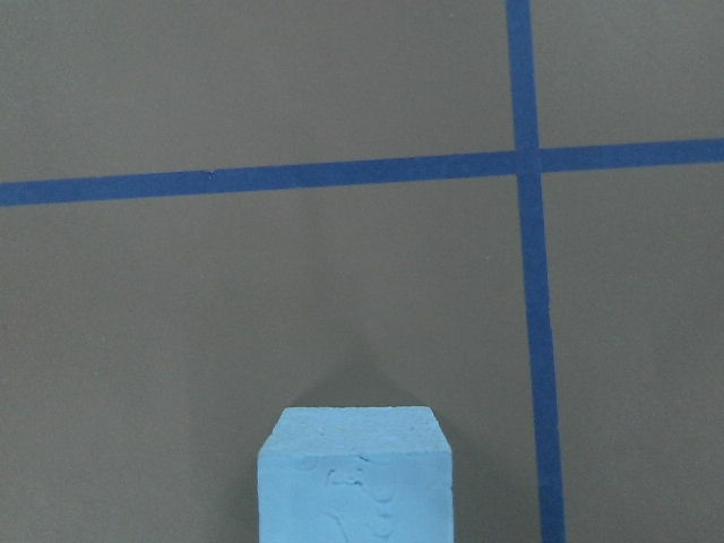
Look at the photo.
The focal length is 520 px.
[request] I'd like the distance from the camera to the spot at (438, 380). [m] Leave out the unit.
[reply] 0.217
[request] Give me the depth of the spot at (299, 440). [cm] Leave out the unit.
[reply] 17.1
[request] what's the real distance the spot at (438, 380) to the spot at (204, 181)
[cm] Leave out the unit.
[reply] 12.8
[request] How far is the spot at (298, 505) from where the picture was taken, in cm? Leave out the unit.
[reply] 15.7
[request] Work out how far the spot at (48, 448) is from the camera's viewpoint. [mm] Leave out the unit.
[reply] 218
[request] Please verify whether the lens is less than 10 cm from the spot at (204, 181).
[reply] No
